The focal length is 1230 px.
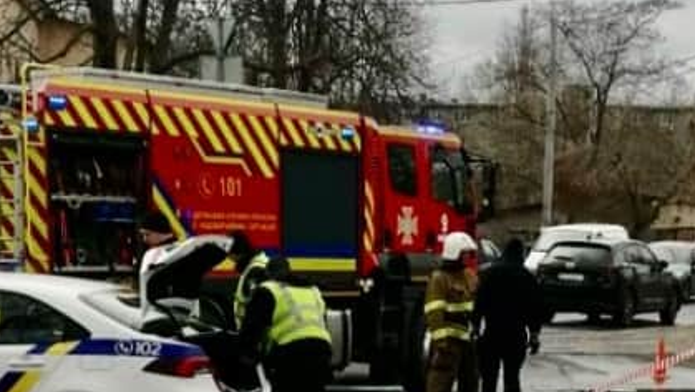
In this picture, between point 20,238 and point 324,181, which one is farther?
point 324,181

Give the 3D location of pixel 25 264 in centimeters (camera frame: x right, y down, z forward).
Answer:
(-281, 60, 1095)

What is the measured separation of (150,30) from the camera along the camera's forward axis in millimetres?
28375

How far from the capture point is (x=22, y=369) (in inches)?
318

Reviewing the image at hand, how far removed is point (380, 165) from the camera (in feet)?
45.8

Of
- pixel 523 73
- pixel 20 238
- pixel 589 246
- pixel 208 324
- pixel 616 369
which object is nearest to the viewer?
pixel 208 324

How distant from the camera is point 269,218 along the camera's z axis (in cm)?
1290

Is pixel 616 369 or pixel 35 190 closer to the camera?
pixel 35 190

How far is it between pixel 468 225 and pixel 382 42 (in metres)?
14.0

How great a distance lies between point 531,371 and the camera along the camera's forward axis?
16.0 meters

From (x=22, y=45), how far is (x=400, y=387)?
16.2 meters

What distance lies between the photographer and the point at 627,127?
195ft

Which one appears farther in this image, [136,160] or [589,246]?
[589,246]

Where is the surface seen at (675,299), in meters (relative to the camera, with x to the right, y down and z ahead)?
(6.64, 2.09, 24.64)

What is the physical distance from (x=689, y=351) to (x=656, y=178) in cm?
4116

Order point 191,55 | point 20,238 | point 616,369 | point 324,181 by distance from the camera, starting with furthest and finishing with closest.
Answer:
1. point 191,55
2. point 616,369
3. point 324,181
4. point 20,238

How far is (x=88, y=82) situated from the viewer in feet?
37.8

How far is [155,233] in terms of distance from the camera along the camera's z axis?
11761 mm

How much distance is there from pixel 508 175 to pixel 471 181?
47.9 metres

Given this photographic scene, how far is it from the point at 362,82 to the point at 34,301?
2181cm

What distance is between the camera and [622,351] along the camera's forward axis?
18.7 metres

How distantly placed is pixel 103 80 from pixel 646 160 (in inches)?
1933

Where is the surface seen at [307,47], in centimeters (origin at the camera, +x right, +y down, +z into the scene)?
(-99, -372, 3075)
